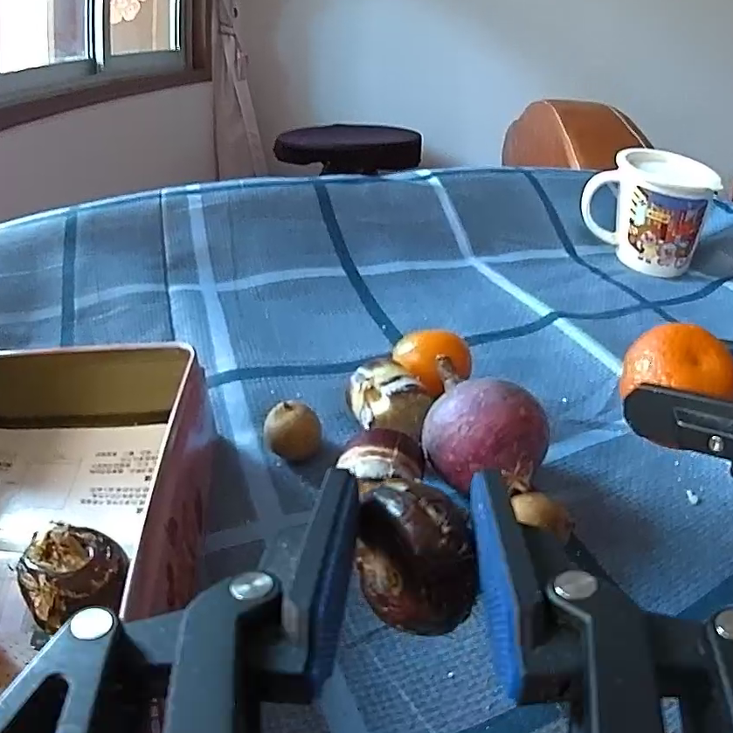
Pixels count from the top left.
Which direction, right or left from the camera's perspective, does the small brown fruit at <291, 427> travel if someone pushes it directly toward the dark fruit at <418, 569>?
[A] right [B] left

[A] right

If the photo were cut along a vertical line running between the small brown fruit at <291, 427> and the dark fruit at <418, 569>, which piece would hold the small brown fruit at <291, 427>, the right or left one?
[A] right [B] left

[B] left

